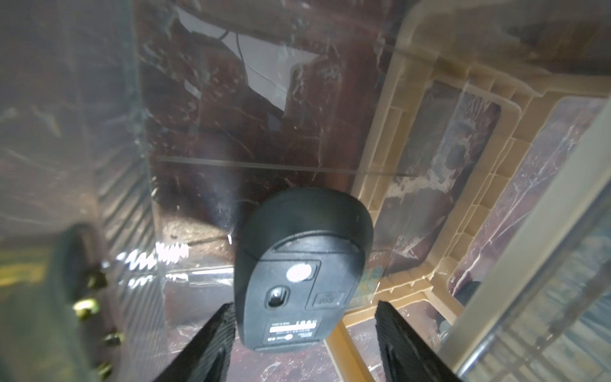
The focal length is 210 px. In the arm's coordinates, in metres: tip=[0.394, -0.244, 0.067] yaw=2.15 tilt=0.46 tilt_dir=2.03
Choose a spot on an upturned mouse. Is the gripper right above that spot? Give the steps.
Upturned mouse: at (302, 264)
Spot straight below the gripper: (302, 304)
Error right in the picture ≈ 0.001 m
Error up in the picture ≈ 0.023 m
Picture right, in the arm's axes = (cos(yaw), sin(yaw)) = (cos(2.15), sin(2.15)) = (-0.547, 0.837)
Picture up, in the arm's axes = (-sin(yaw), cos(yaw)) = (-0.837, -0.547)
Move = error right × picture right + error up × picture up = 0.001 × (-0.547, 0.837) + 0.023 × (-0.837, -0.547) = (-0.020, -0.012) m
New position = tip + move = (0.394, -0.244) + (-0.020, -0.012) = (0.374, -0.256) m
Distance to move = √((-0.020)² + (-0.012)²) = 0.023 m
Lined up (within 0.02 m)? 0.023 ≥ 0.02, so no
